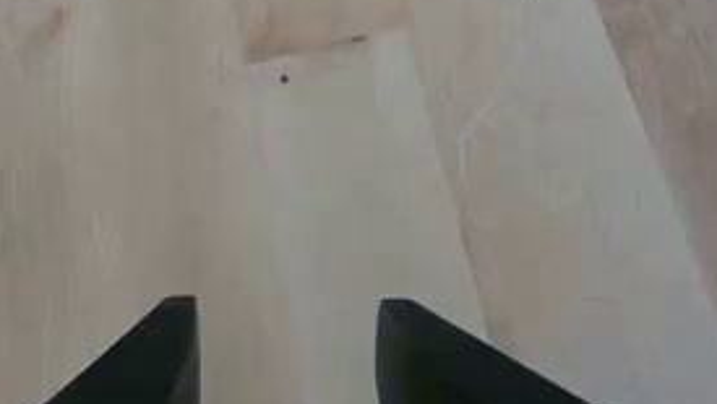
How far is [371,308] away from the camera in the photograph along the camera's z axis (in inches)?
7.81

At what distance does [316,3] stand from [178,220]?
70mm

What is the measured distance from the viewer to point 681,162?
0.204 metres

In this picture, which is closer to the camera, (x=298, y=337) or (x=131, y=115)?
(x=298, y=337)

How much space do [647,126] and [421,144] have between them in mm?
51

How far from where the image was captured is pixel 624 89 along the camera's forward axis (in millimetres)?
212

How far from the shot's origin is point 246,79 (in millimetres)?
224

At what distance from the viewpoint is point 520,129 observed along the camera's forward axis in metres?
0.211

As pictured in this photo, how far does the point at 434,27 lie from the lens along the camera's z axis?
224mm

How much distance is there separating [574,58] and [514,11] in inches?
0.78

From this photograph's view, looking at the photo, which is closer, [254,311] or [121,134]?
[254,311]

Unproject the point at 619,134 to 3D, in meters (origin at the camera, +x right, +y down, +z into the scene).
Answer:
(0.059, -0.016, 0.208)

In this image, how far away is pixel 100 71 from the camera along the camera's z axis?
0.231 meters

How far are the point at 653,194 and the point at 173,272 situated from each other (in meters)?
0.112

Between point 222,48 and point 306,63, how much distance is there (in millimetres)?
24

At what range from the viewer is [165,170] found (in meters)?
0.217

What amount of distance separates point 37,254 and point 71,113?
0.041 m

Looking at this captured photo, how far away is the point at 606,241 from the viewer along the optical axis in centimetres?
19.9

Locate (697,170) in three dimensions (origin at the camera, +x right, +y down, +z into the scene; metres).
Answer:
(0.074, -0.007, 0.203)

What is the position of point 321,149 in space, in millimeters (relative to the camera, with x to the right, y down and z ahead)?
(-10, -13, 214)
